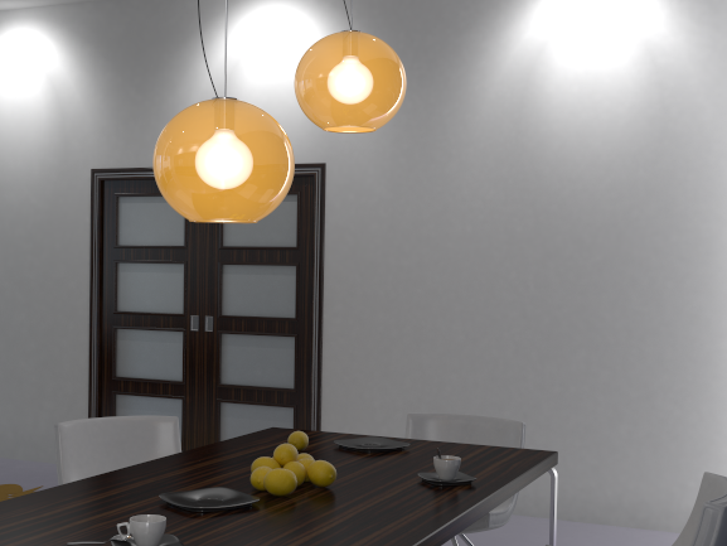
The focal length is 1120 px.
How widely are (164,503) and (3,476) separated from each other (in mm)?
4755

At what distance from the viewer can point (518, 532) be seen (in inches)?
238

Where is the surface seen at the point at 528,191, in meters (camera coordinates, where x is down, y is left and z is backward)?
(-0.47, -0.94, -6.47)

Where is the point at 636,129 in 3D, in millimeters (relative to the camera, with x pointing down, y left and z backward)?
(-788, -1499, -6252)

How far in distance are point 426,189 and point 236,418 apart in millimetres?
1947

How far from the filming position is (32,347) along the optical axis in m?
7.80

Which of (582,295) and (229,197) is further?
(582,295)

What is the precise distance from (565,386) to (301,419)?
1685 millimetres

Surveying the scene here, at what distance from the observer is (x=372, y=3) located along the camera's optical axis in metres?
6.84

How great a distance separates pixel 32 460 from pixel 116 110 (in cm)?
254

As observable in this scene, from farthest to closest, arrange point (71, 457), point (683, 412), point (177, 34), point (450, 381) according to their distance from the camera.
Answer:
point (177, 34), point (450, 381), point (683, 412), point (71, 457)

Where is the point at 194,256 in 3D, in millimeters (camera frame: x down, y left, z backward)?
(-108, 1114, -7329)

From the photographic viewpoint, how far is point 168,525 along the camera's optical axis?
268 centimetres

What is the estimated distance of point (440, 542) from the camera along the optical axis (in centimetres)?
273

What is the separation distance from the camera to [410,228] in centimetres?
674

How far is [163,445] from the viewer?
14.6 ft

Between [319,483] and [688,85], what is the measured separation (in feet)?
12.7

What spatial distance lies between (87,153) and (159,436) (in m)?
3.67

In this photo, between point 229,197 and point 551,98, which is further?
point 551,98

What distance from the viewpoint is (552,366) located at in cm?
642

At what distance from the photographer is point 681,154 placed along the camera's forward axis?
6.16 meters

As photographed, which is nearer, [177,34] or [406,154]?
[406,154]

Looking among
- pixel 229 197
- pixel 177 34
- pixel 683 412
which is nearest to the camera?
pixel 229 197
